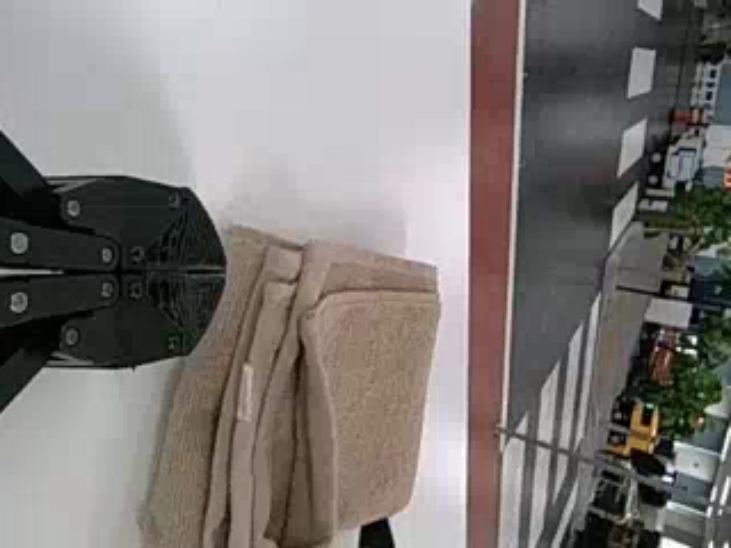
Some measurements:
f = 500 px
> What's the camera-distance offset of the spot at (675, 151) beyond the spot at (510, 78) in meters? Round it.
about 5.4 m
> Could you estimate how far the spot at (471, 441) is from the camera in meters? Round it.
about 3.1 m
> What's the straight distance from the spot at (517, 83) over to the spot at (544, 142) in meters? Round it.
about 0.7 m
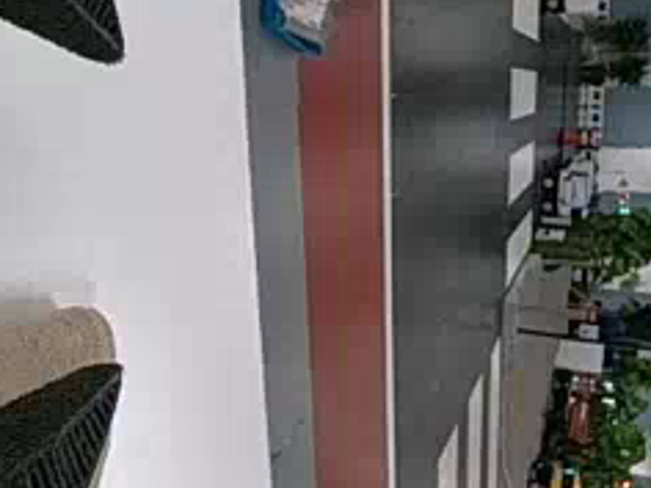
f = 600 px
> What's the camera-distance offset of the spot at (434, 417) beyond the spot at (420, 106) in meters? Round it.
about 0.7 m
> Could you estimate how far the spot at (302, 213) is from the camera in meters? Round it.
about 2.3 m
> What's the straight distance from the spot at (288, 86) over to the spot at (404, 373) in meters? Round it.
about 2.1 m
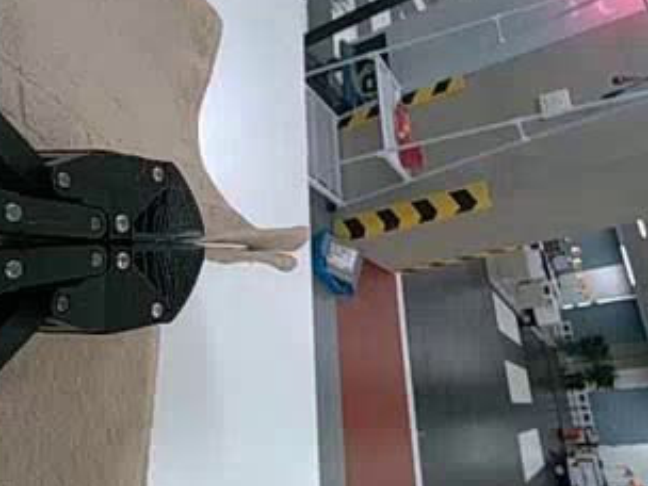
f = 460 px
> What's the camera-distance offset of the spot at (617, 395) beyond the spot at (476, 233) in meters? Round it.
about 9.4 m
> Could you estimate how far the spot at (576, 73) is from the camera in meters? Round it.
about 2.0 m
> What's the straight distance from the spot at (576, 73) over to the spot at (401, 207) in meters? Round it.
about 1.0 m
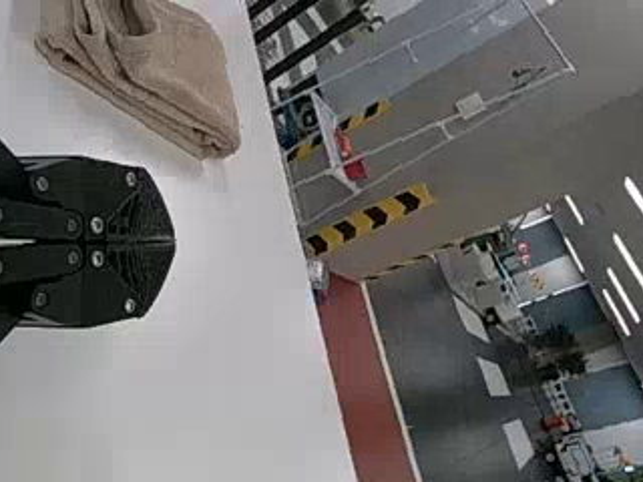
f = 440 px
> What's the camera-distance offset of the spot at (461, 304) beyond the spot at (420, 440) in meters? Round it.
about 3.9 m
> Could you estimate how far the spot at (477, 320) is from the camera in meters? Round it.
about 7.8 m
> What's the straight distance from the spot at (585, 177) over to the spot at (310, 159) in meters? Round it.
about 1.6 m
